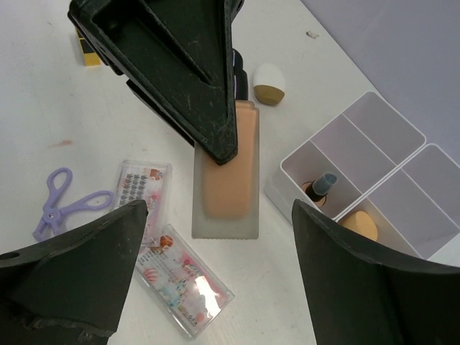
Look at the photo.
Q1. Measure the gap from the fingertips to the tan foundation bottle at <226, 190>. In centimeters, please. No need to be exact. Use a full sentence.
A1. From the fingertips, the distance to the tan foundation bottle at <226, 190> comes to 2 cm.

